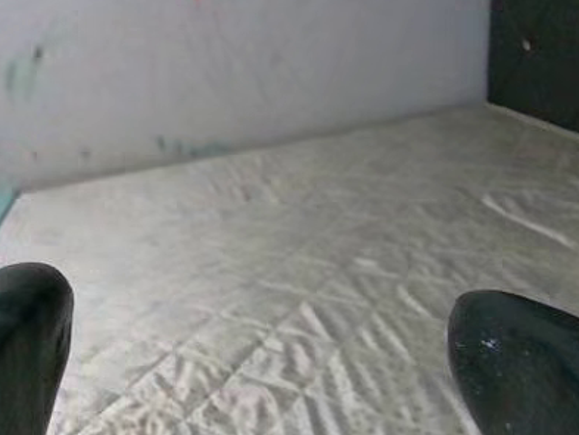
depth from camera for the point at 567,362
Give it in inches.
3.0in

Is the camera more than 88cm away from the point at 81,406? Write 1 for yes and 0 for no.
0

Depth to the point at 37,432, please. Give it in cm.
8.6cm

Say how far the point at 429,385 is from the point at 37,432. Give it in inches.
23.6in

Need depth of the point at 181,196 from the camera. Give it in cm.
118.7cm

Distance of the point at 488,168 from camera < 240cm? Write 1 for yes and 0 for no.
1

